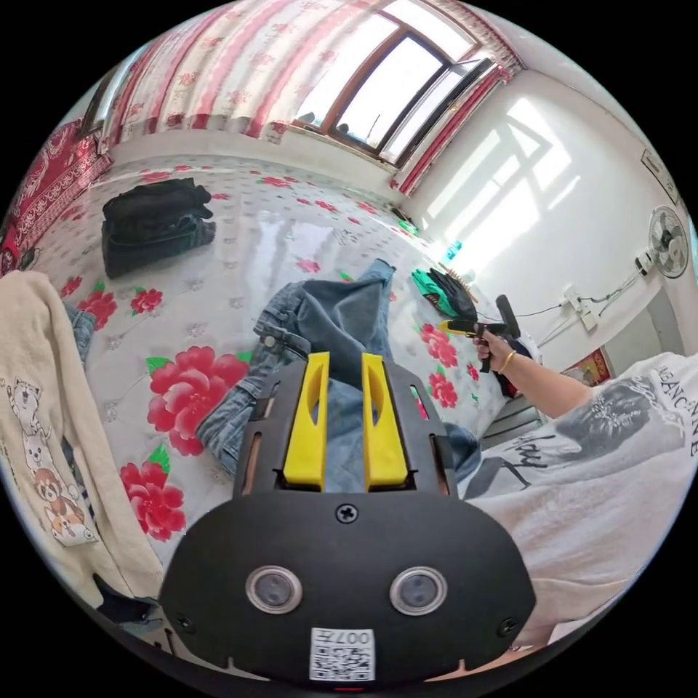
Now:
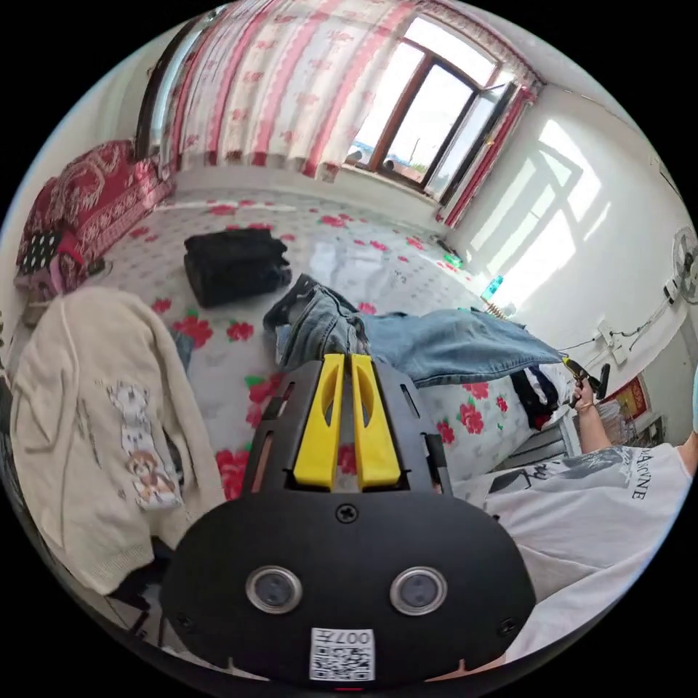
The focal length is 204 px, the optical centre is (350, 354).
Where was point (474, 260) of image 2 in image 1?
[430, 227]
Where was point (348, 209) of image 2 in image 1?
[295, 172]
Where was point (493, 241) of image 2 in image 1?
[451, 207]
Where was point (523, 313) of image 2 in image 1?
[483, 279]
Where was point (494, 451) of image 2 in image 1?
[473, 425]
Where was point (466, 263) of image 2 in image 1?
[422, 230]
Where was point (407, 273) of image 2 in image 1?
[358, 233]
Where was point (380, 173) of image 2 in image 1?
[332, 136]
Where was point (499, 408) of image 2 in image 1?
[471, 376]
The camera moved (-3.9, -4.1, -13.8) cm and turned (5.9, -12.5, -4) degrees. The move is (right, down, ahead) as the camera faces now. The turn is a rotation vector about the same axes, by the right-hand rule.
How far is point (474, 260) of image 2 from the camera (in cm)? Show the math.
Same point in image 1: (430, 227)
Lens distortion: too large to triangulate
Depth ≈ 167.1 cm
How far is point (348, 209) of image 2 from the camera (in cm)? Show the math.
Same point in image 1: (295, 172)
Lens distortion: too large to triangulate
Depth ≈ 149.0 cm
